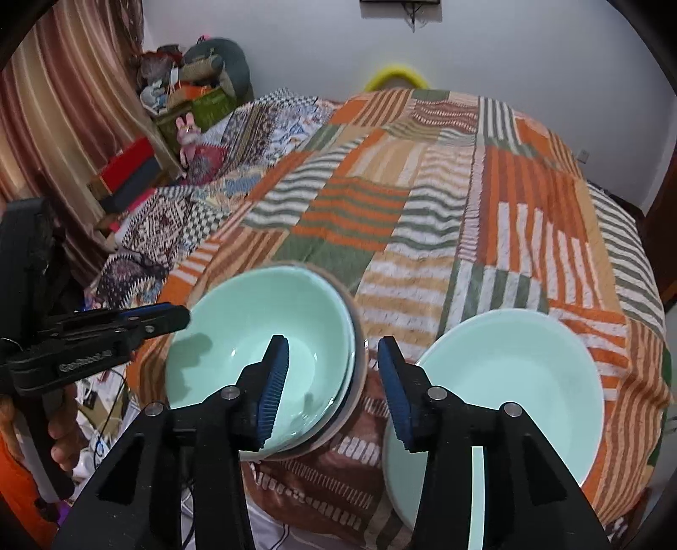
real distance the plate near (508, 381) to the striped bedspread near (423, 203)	0.217 m
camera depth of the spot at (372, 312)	0.226 m
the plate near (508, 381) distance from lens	0.156 m
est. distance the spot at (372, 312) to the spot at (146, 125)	1.742 m
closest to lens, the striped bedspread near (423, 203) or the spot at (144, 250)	the striped bedspread near (423, 203)
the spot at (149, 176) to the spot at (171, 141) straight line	0.709 m
